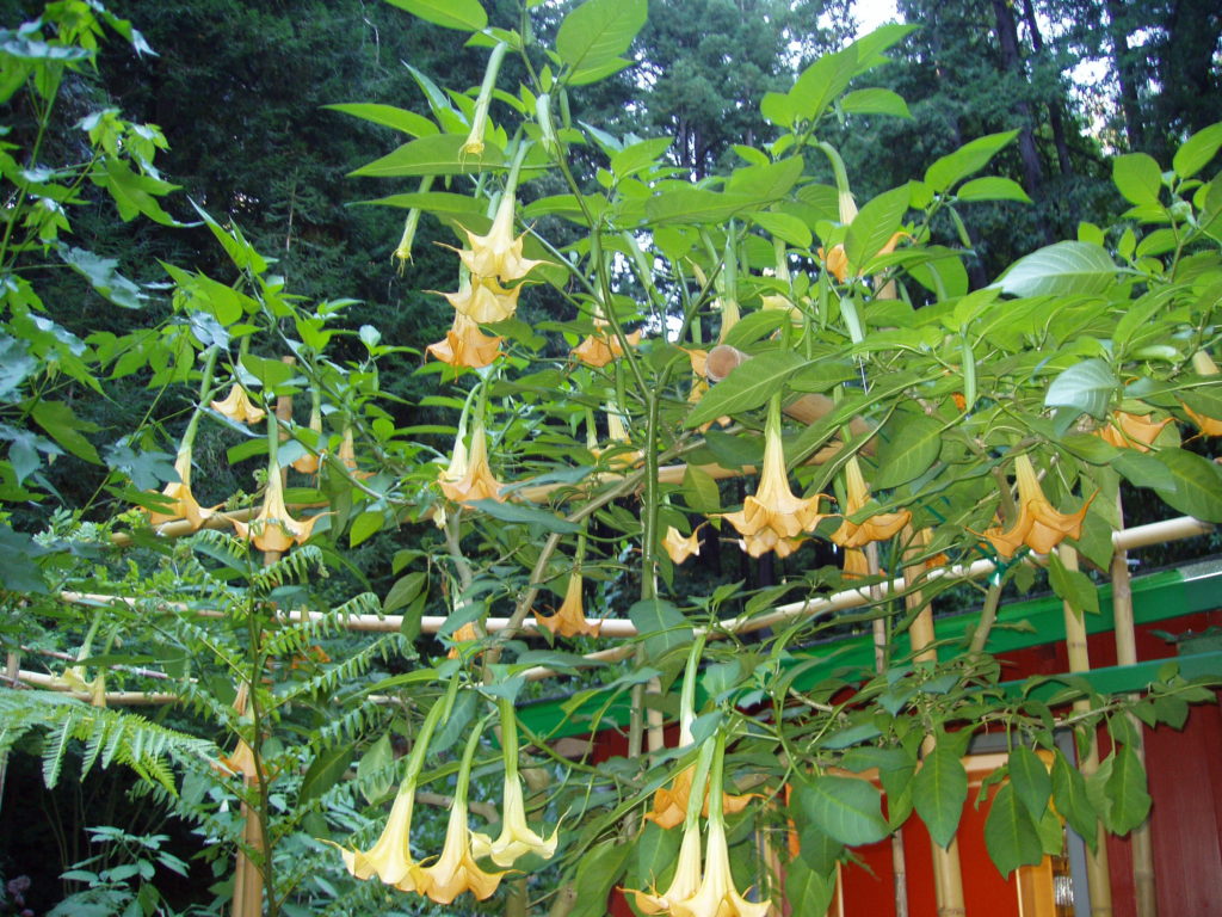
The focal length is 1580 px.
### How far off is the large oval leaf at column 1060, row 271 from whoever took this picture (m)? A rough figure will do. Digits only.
1.90

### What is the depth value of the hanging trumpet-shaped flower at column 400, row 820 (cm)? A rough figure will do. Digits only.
192

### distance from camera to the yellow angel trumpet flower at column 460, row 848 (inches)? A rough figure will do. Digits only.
74

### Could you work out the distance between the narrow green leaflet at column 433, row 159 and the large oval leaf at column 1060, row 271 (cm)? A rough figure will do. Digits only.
80

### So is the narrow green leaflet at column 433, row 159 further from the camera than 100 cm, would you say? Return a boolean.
true

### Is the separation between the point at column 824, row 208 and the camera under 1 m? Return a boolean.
false

